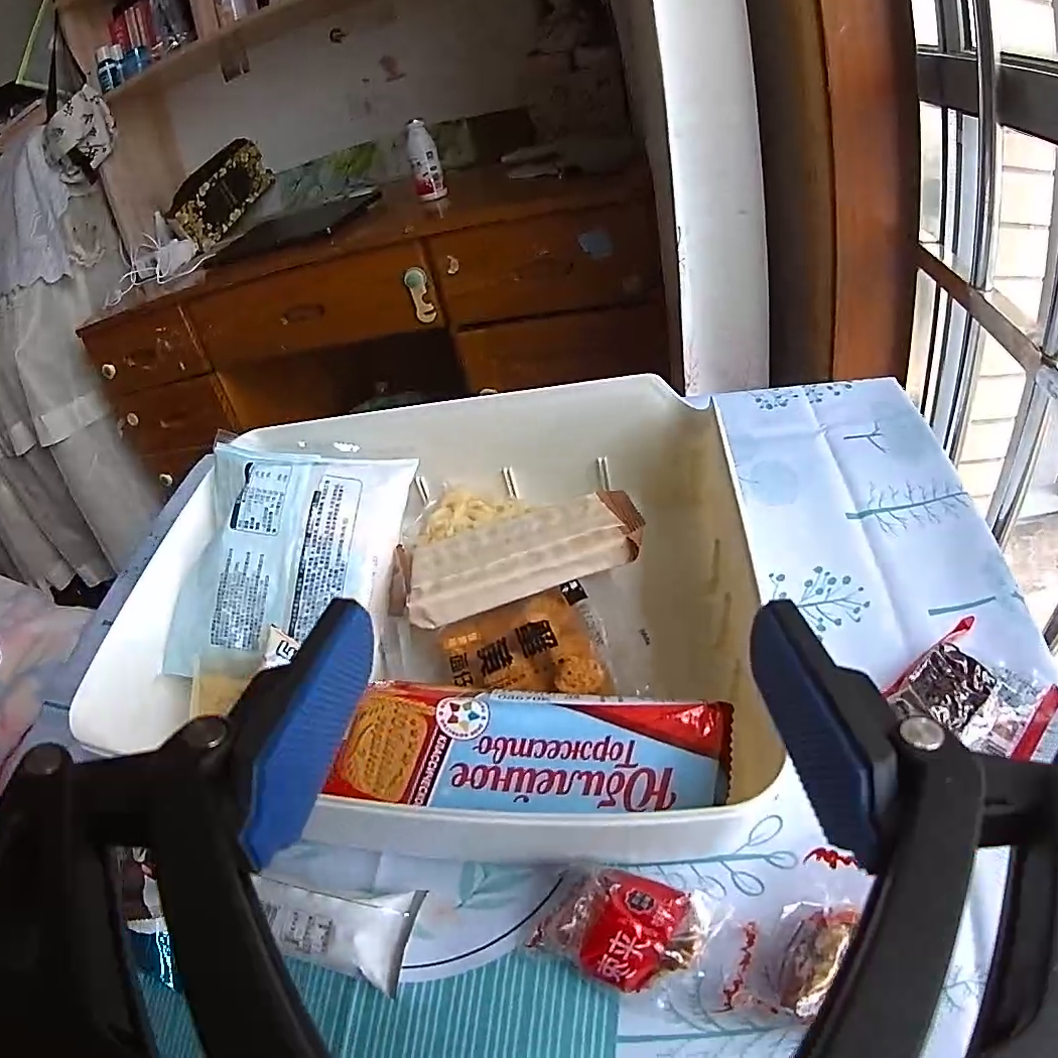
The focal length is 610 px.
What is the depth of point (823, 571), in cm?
31.0
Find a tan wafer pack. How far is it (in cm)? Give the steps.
Location: (524, 554)
Edges: (407, 593), (639, 513)
Size in the image = √((639 - 407)² + (593 - 513)²) = 245 px
True size ≈ 12.2 cm
Distance from the camera = focal length · true size / size in the image = 610 · 12.2 / 245 = 30.4 cm
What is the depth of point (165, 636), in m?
0.28
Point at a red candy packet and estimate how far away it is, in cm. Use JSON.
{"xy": [630, 927], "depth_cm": 16.1}
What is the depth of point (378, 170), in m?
1.29
